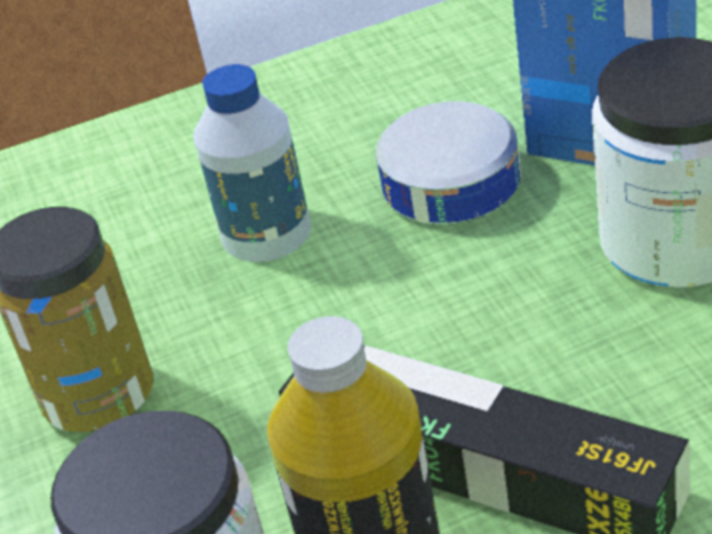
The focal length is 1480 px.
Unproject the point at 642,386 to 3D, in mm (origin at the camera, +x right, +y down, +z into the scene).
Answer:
(146, 61, 751)

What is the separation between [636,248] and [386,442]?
24.6 centimetres

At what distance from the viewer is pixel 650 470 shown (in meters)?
0.660

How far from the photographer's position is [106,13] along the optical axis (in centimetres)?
204.4

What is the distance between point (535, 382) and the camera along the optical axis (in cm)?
76.4

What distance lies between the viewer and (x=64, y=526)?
0.560 meters

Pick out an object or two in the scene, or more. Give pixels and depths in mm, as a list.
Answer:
- jar [164, 528]: 551 mm
- bottle [250, 168]: 828 mm

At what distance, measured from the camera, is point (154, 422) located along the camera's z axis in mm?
593

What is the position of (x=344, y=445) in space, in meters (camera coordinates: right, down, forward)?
(-0.004, 0.071, 0.597)

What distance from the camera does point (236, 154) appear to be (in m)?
0.822

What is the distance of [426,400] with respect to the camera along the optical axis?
0.714 meters

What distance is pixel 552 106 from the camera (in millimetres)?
876
